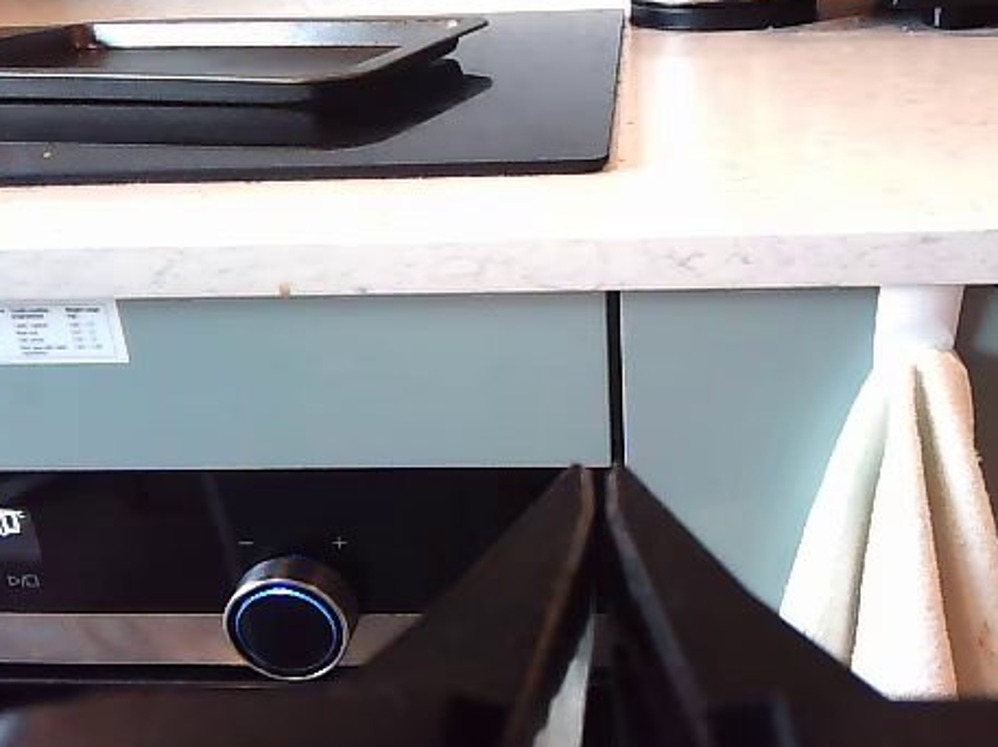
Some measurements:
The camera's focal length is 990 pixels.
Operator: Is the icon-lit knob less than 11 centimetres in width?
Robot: yes
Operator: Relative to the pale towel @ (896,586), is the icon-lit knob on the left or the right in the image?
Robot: left
